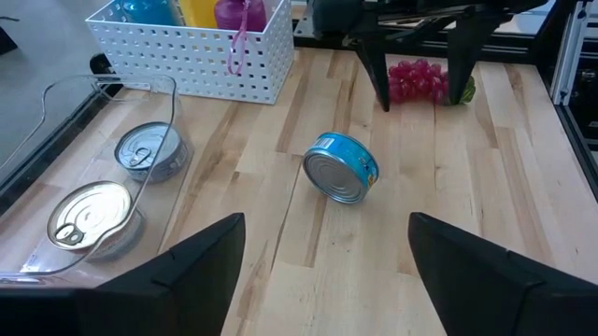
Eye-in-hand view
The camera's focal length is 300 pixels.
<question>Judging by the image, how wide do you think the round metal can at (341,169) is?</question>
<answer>About 0.076 m.</answer>
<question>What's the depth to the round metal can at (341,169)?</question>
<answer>About 0.321 m.</answer>
